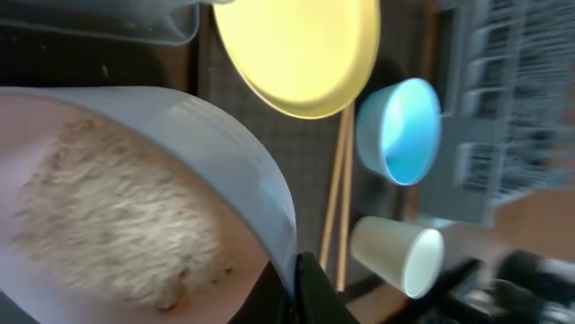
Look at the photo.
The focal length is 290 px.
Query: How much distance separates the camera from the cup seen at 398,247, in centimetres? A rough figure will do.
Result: 31cm.
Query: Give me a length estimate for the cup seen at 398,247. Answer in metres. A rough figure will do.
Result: 0.10m.
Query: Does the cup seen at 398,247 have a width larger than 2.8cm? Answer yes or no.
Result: Yes.
